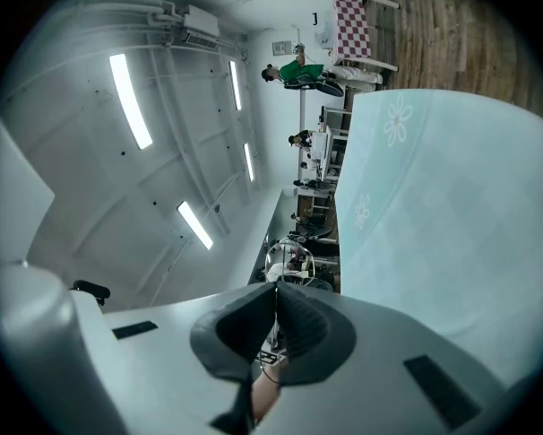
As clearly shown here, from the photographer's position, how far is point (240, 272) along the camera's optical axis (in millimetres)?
3338

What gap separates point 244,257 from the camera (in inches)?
142.02

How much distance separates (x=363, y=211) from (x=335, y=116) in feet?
13.845

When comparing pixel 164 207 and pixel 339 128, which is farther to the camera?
pixel 339 128

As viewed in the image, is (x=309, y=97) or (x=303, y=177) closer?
(x=309, y=97)

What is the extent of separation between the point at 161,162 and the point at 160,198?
698 millimetres

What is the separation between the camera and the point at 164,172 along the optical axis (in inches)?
87.14

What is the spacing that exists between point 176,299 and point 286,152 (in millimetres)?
5415

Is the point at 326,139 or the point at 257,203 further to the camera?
the point at 257,203

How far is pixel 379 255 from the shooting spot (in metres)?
0.321

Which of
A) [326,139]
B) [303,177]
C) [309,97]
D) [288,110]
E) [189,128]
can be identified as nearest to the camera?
[326,139]

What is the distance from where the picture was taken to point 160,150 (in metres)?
1.986

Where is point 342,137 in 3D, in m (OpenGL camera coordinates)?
(1.094, 1.238, -1.764)

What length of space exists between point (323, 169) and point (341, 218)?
1.699 metres

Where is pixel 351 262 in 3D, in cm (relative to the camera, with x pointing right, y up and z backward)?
(34.6, -19.5, -51.6)

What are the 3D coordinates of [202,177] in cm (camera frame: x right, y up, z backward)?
(-158.7, 93.1, -288.9)

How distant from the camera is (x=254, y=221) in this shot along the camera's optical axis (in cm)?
441.6

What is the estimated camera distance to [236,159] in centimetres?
400.9

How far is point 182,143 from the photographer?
2.290 m

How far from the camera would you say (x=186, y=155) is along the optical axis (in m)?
2.416

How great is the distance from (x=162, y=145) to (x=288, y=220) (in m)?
4.624

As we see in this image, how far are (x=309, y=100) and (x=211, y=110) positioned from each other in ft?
8.857

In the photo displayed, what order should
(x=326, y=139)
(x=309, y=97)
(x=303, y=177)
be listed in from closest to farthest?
(x=326, y=139) < (x=309, y=97) < (x=303, y=177)
